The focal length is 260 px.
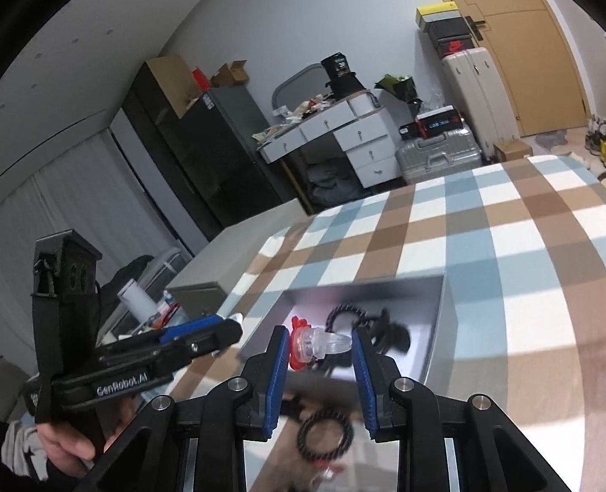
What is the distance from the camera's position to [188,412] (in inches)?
2.60

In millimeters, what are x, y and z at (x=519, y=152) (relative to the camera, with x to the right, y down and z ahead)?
(1068, -508, 910)

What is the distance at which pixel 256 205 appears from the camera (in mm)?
2295

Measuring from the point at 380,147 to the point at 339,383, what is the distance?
167.5 centimetres

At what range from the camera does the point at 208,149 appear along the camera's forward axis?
6.956ft

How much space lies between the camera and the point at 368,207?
54.1 cm

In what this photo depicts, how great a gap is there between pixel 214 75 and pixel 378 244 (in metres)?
2.46

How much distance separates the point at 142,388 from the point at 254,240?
531mm

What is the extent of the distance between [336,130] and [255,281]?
55.67 inches

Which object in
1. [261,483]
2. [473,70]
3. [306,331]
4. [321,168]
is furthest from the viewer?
[321,168]

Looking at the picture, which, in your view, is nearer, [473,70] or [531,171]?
[531,171]

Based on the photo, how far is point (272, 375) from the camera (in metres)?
0.08

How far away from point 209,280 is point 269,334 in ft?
1.13

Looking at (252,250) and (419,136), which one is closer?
(252,250)

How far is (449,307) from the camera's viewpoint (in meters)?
0.17

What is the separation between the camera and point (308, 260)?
1.582 ft

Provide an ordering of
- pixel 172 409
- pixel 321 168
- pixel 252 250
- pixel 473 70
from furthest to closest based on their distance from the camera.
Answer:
pixel 321 168 > pixel 473 70 > pixel 252 250 > pixel 172 409

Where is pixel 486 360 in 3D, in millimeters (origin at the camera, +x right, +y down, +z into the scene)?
(143, 88, 152)

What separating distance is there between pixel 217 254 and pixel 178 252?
126.1 centimetres

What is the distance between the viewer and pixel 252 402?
0.231 ft

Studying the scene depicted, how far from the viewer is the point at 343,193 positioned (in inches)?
77.36

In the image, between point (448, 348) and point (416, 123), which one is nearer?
point (448, 348)

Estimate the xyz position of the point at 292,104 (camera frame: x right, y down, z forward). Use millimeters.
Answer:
(-107, -1220, 2005)
